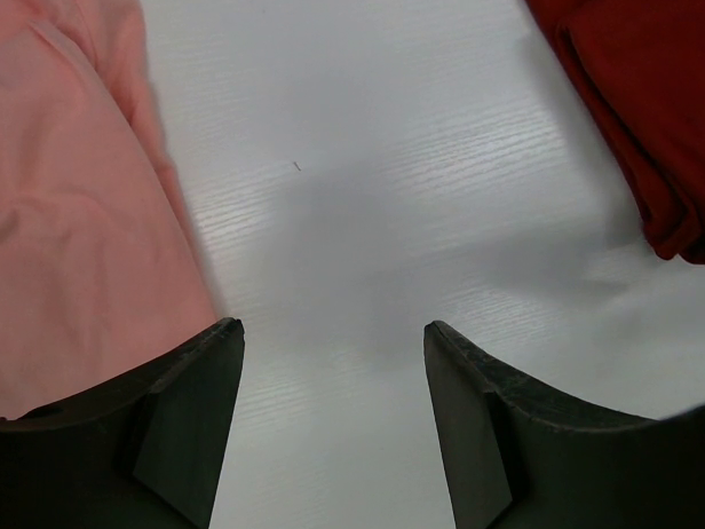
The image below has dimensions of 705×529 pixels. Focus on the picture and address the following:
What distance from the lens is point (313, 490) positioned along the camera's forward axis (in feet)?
1.005

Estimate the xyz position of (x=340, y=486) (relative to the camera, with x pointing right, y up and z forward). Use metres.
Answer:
(-0.008, -0.155, 0.308)

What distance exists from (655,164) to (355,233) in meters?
0.188

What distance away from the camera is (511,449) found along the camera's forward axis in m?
0.070

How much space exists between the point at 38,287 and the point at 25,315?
0.016 meters

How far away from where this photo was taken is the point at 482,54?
287 mm

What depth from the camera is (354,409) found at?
30.3cm

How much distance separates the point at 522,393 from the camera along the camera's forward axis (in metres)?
0.083

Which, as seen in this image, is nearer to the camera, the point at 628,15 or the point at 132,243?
the point at 132,243

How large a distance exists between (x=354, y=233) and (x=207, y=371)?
0.188 meters

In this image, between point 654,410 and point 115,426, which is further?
point 654,410

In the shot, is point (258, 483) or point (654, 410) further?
point (654, 410)

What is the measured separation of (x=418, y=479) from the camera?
31.6 centimetres

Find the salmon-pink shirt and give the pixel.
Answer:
(62, 223)

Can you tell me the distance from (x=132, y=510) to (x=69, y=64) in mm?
229

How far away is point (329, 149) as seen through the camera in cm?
28.1

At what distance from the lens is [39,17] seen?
9.13 inches

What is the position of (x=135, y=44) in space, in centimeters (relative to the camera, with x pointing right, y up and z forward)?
(-12.3, 12.5, 25.4)
